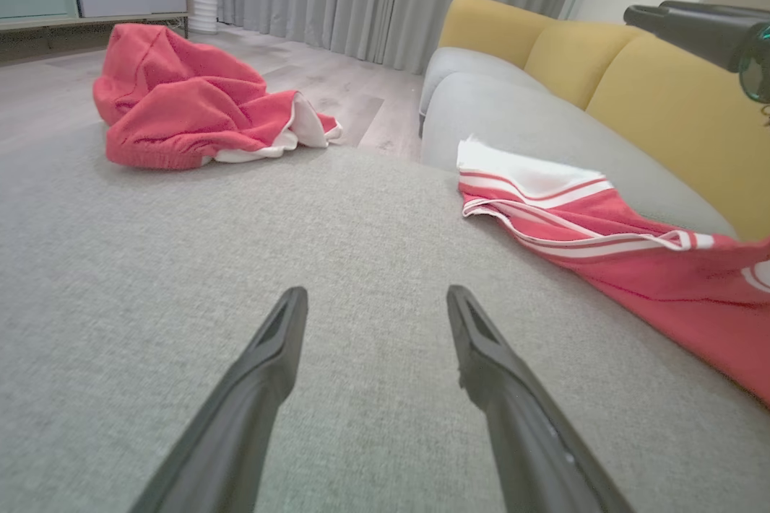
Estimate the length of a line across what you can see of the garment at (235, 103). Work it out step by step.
Real span ≈ 16.8 cm
Opposite edges: (93, 92), (313, 109)
Span in the image = sqrt((313 - 93)^2 + (109 - 92)^2) = 221 px
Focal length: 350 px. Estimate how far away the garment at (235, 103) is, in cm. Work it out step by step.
Depth = focal length * real span / span in the image = 350 * 16.8 / 221 = 26.6 cm
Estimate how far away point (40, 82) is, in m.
1.290
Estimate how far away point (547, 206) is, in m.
0.302
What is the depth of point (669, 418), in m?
0.177
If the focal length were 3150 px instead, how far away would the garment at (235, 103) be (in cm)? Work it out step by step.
Depth = focal length * real span / span in the image = 3150 * 16.8 / 221 = 239.5 cm
